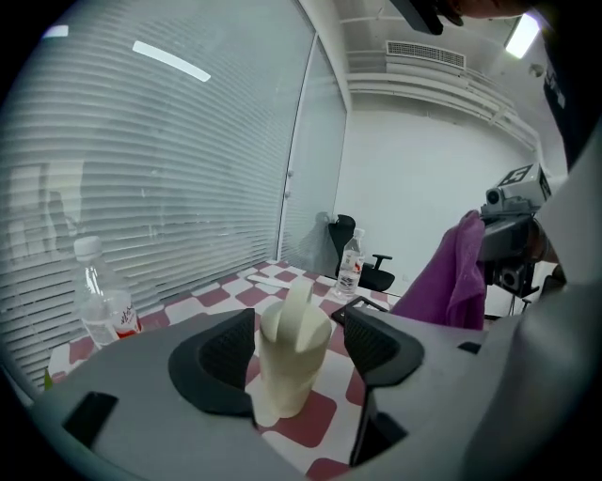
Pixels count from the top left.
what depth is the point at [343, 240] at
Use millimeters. Roughly 1609 mm from the viewpoint.
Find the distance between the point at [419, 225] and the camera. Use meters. It's roughly 1.444 m from the lens.
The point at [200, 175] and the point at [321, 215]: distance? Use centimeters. Best guess: 109.3 cm.
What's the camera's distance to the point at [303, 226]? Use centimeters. I'd say 100.1 cm.
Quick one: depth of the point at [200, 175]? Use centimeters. Around 32.9 cm.
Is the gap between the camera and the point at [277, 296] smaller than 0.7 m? yes
